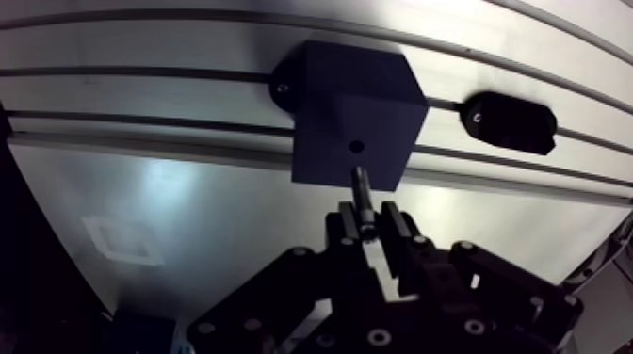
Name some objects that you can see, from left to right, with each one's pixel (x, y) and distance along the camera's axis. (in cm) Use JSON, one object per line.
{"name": "black plastic part", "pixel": [350, 107], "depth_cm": 20.4}
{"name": "black plastic part", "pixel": [497, 120], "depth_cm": 26.2}

